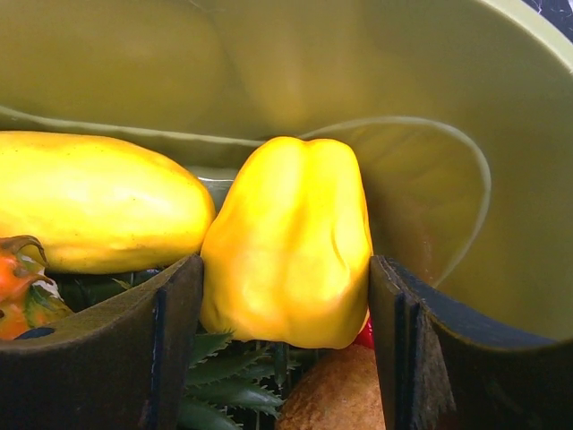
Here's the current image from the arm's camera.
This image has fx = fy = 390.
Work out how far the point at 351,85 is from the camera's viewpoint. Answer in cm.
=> about 13.5 centimetres
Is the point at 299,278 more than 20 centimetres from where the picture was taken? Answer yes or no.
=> no
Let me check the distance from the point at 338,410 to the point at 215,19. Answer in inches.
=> about 6.1 inches
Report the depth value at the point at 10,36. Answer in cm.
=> about 12.5 centimetres
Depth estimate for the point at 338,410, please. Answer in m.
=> about 0.160 metres
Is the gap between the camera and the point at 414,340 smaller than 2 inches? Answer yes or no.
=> no
